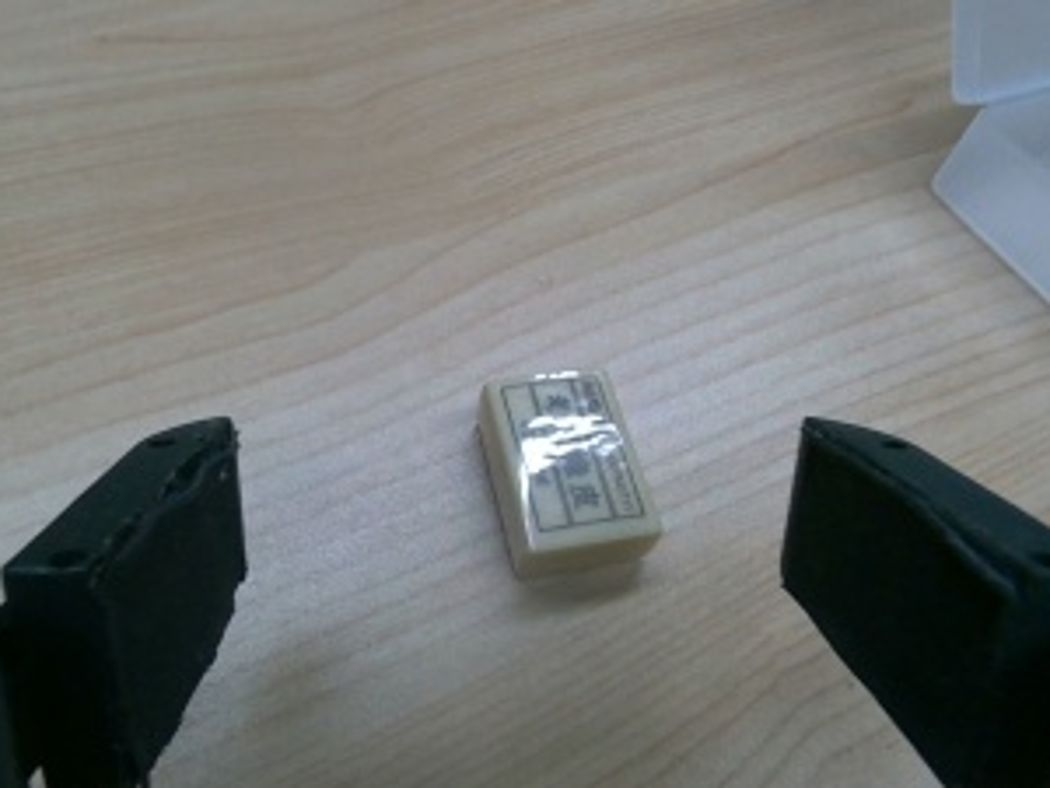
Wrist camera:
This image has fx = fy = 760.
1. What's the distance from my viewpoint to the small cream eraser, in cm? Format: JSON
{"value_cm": 12.1}
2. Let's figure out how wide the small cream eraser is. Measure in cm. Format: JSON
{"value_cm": 2.4}
